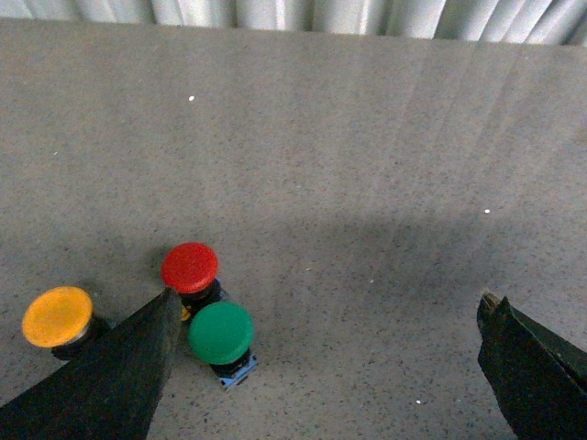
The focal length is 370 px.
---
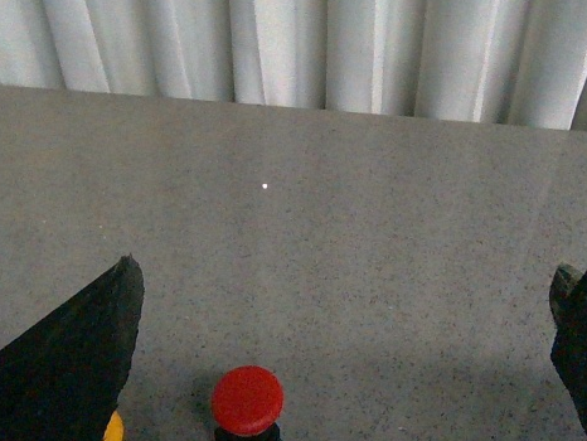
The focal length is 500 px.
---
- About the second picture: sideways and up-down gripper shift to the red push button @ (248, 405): 3.4 cm left, then 16.5 cm down.
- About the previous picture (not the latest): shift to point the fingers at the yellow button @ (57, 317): 14.5 cm left, then 8.2 cm down.
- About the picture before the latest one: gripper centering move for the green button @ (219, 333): 5.1 cm left, then 9.1 cm down.
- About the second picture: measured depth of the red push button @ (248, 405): 25.9 cm.
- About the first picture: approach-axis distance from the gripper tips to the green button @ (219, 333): 7.5 cm.
